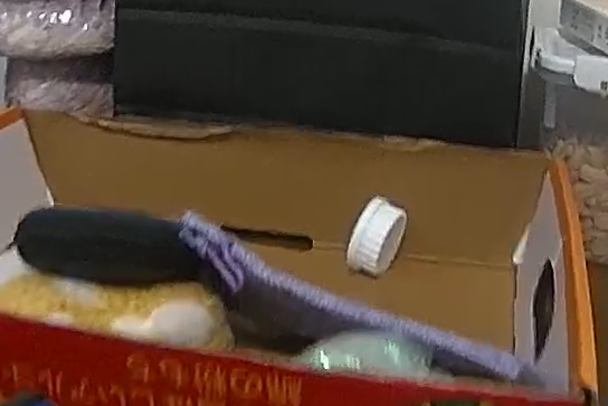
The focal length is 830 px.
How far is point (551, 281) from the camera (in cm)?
35.1
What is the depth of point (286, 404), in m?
0.25
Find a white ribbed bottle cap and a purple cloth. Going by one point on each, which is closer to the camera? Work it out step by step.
White ribbed bottle cap: pixel (377, 235), depth ≈ 43.3 cm
Purple cloth: pixel (290, 305), depth ≈ 30.5 cm
Comparison: 30.5 < 43.3
Closer to the camera: purple cloth
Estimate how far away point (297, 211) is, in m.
0.48
